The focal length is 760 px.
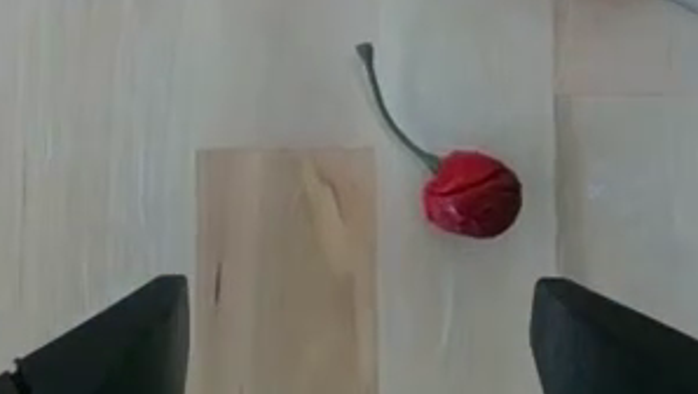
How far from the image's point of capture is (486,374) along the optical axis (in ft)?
0.615

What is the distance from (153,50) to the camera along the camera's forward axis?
0.591ft

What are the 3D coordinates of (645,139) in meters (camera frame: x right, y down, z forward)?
(0.072, -0.014, 0.191)

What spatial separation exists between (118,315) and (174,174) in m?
0.095

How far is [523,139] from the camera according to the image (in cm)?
18.8

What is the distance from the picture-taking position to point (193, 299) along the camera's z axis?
0.594 feet

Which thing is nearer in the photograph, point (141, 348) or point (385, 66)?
point (141, 348)

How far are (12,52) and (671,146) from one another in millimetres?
162

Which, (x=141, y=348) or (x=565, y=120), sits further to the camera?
(x=565, y=120)

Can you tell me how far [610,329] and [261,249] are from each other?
107mm

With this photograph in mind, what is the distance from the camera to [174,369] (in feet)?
0.308

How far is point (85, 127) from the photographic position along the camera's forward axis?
179 millimetres

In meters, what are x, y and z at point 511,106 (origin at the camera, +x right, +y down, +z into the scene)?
(0.039, -0.022, 0.188)

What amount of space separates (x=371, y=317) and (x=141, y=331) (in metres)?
0.107

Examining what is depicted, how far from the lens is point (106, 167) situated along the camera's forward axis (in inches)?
7.06

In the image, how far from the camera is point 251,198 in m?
0.182

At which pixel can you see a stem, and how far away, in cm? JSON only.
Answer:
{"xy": [382, 109], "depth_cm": 18.3}

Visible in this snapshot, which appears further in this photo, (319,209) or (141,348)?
(319,209)
